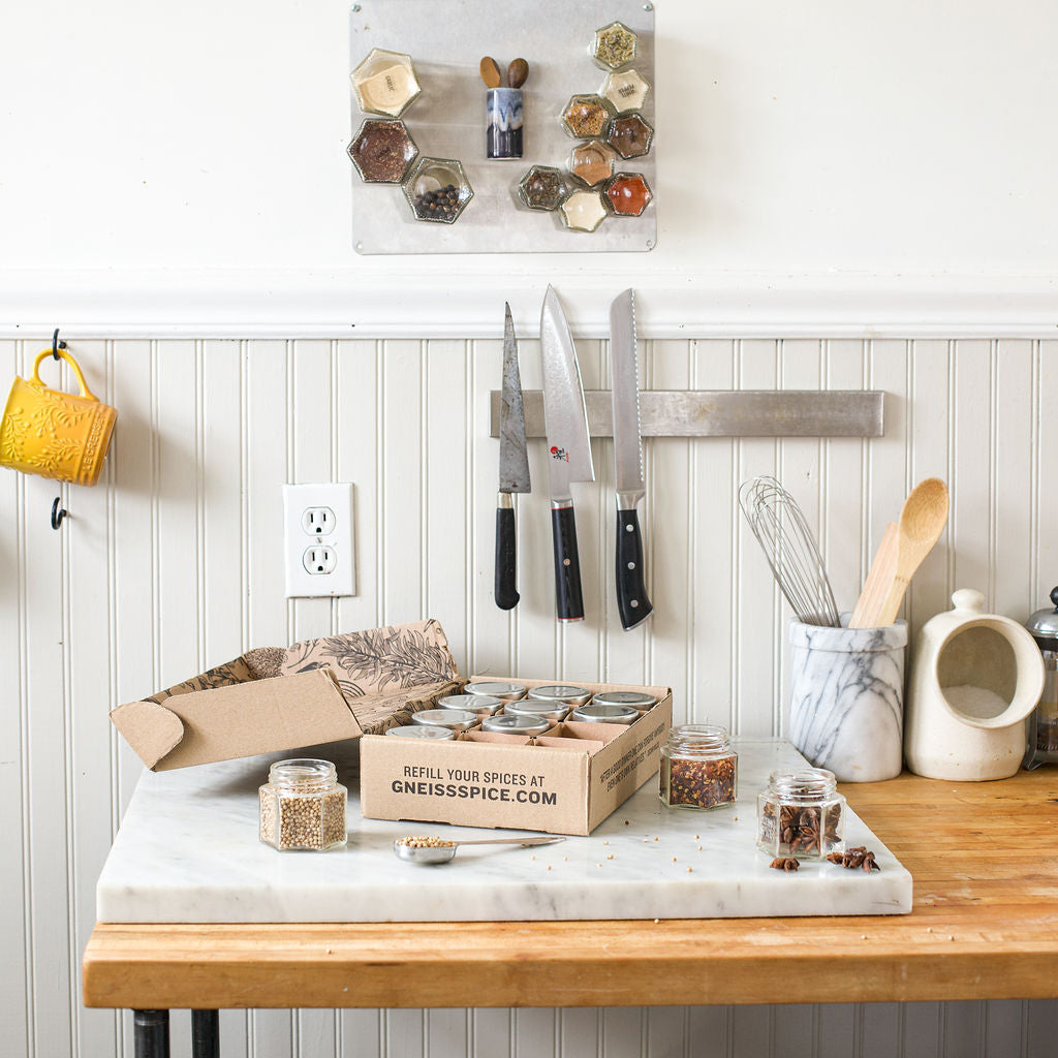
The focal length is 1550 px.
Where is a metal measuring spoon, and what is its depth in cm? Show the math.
Pixel: (453, 846)
Edges: (394, 852), (563, 838)
Size in the image = sqrt((563 - 394)**2 + (852 - 838)**2) = 170 px
Real size ~ 12.8 cm
Depth = focal length * real size / size in the image = 1550 * 12.8 / 170 = 116.7 cm
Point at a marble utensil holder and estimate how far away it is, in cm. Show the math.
Pixel: (848, 698)
Edges: (844, 618), (860, 781)
Size in the image = sqrt((860 - 844)**2 + (781 - 618)**2) = 164 px
Real size ~ 15.0 cm
Depth = focal length * real size / size in the image = 1550 * 15.0 / 164 = 141.8 cm
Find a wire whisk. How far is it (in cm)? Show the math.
Pixel: (789, 549)
Edges: (753, 477), (831, 626)
Size in the image = sqrt((831 - 753)**2 + (626 - 477)**2) = 168 px
Real size ~ 16.7 cm
Depth = focal length * real size / size in the image = 1550 * 16.7 / 168 = 154.1 cm
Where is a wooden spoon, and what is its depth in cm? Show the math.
Pixel: (914, 541)
Edges: (881, 627), (937, 477)
Size in the image = sqrt((937 - 881)**2 + (627 - 477)**2) = 160 px
Real size ~ 15.1 cm
Depth = focal length * real size / size in the image = 1550 * 15.1 / 160 = 146.3 cm
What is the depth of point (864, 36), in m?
1.51
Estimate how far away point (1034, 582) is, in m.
1.55
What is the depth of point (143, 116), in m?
1.50
